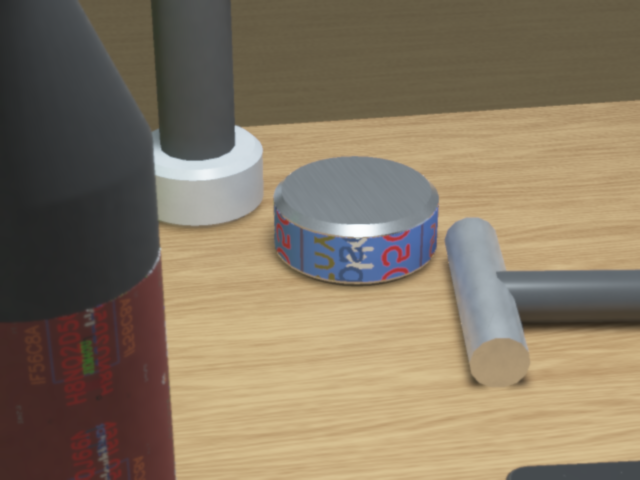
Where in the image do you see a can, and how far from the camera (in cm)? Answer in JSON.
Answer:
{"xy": [356, 220], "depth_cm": 66.3}

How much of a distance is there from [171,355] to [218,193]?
0.402ft

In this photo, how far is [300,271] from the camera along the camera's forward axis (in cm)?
68.0

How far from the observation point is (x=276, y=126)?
84.2 cm

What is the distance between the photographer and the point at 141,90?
289.1 cm

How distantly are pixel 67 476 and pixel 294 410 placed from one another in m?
0.20

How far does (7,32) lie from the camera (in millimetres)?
350

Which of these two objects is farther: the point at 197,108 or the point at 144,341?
the point at 197,108

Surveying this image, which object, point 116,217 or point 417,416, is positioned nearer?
point 116,217

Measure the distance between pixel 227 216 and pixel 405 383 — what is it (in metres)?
0.17

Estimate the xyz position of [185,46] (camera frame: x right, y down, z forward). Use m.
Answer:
(-0.069, -0.099, 0.689)

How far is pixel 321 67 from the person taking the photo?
300.3 centimetres

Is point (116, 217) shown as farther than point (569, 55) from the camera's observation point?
No

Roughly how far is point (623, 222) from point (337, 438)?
0.808ft

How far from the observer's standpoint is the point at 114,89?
1.225ft

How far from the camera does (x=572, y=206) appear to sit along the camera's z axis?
75.0 cm

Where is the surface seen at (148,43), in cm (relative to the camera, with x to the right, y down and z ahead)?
(-39.8, -45.6, 313.1)

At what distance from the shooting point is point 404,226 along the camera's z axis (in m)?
0.66
